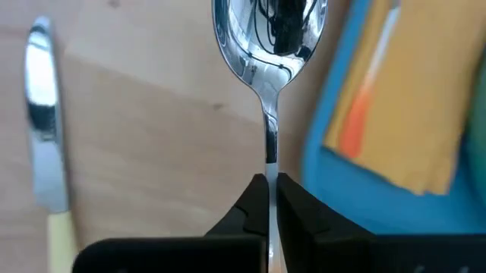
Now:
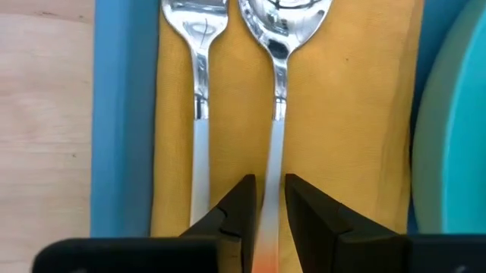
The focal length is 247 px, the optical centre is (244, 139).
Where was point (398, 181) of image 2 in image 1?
[448, 90]
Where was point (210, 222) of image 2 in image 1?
on the gripper
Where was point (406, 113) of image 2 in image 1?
[461, 55]
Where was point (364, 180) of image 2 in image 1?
[433, 81]
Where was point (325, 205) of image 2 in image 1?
on the gripper
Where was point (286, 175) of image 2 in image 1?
on the gripper
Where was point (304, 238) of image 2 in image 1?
on the gripper
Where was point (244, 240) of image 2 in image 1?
on the gripper
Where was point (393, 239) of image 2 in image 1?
on the gripper
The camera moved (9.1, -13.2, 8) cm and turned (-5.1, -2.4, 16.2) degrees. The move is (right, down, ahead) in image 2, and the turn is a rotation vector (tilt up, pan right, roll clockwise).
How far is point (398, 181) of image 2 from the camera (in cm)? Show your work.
Match in image 1: (448, 90)
Lens distortion: small
With the camera's turn undone = (448, 90) rotated by (5.1, 2.4, -16.2) degrees = (446, 4)
Parallax in y = 4 − 181 = -177 px
Pixels from centre = 4 − 139 = -135 px
Depth = (focal length × move down − pixels from centre × move ahead) / parallax = (247 × (-13.2) − (-135) × 8) / (-177) = (-3260.4 − (-1080)) / (-177) = -2180.4 / (-177) = 12.3 cm
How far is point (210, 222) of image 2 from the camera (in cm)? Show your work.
Match in image 1: it moves with the camera, so can't triangulate
Depth ≈ 6.5 cm
